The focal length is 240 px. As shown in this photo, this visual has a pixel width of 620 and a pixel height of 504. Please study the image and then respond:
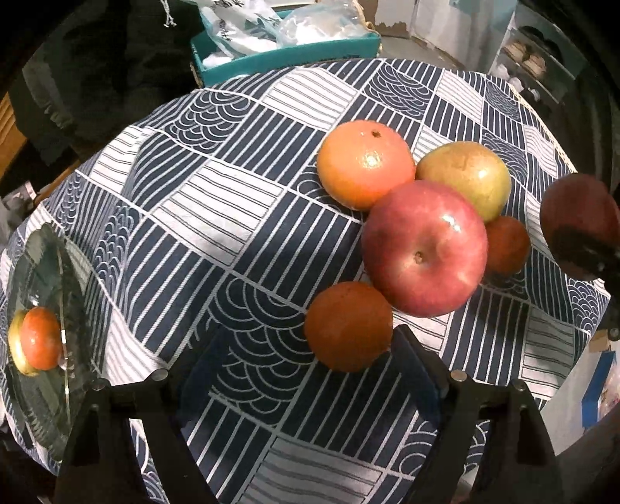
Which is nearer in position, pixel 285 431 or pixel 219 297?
pixel 285 431

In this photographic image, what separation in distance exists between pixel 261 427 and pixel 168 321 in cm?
8.3

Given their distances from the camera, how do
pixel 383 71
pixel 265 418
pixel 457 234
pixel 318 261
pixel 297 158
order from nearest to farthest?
1. pixel 457 234
2. pixel 265 418
3. pixel 318 261
4. pixel 297 158
5. pixel 383 71

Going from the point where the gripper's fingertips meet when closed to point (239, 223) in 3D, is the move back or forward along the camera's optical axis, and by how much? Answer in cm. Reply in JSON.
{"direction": "forward", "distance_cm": 2.7}

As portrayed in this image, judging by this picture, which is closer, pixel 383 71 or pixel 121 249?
pixel 121 249

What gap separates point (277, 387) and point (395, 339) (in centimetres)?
7.0

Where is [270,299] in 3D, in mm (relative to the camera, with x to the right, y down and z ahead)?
(-23, 23, 143)

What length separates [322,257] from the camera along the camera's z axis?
156mm

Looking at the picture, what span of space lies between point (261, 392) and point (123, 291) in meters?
0.116

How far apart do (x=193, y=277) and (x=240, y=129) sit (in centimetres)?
13.6

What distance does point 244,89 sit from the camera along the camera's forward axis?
0.185 m

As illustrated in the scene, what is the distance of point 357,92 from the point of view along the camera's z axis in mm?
201

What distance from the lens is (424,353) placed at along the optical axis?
0.083m

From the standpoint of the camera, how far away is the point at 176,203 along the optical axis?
15.2cm

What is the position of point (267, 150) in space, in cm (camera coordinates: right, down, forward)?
(-3.5, -9.3, 18.2)

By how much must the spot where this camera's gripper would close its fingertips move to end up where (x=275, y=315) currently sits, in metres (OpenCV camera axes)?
(-0.020, -0.002, 0.010)

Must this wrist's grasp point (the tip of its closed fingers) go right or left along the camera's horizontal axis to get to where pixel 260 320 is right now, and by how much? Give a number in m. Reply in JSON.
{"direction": "left", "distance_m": 0.028}

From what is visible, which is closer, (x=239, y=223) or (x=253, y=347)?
(x=253, y=347)

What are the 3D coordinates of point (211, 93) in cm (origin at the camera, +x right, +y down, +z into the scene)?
(-10.1, -17.5, 18.7)

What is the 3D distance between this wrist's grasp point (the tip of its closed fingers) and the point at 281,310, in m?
0.021

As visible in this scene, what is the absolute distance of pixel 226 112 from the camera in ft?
0.600

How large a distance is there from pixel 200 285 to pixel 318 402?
10.0 centimetres

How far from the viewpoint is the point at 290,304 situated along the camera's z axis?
144 millimetres

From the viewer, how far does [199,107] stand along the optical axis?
18.5 centimetres

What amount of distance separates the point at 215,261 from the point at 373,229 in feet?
0.326

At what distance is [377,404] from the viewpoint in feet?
0.392

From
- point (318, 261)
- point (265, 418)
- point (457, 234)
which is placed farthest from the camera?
point (318, 261)
